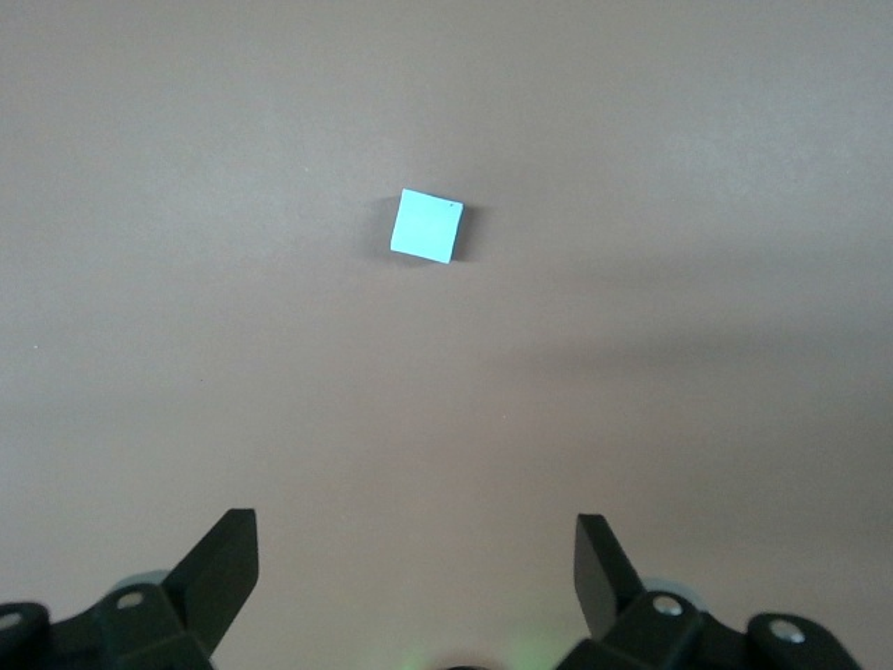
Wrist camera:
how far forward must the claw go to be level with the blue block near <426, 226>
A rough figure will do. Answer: 15 inches
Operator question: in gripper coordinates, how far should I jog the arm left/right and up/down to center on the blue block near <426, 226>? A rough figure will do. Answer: left by 1 inch, up by 6 inches
